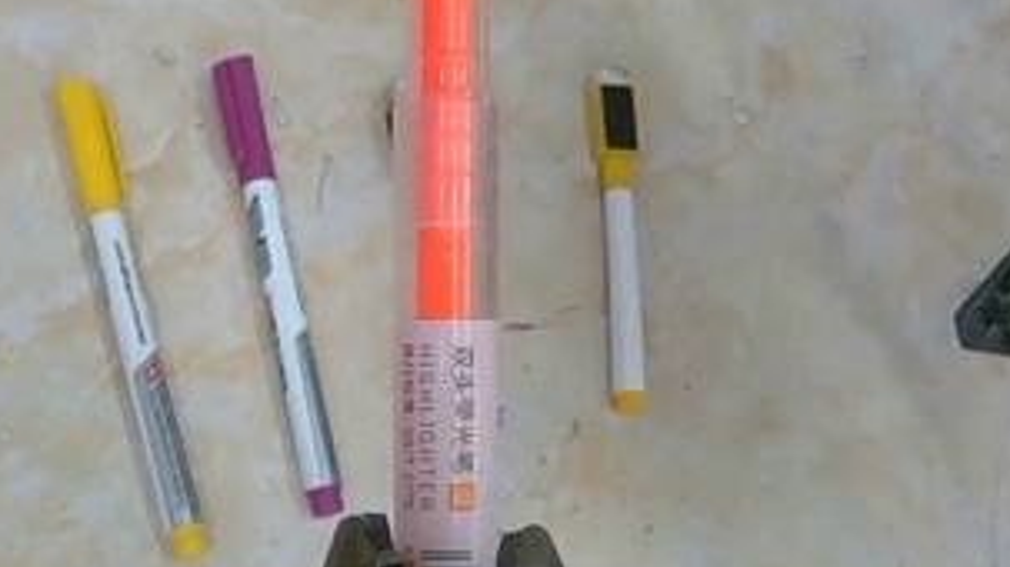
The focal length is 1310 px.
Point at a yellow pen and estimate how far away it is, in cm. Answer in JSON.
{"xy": [615, 125], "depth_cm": 41.4}
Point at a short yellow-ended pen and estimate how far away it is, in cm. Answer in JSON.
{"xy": [88, 121], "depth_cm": 37.0}
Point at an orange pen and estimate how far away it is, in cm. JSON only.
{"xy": [445, 115], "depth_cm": 11.7}
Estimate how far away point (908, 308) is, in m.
0.439
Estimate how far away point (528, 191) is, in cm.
41.3
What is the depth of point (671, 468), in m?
0.401
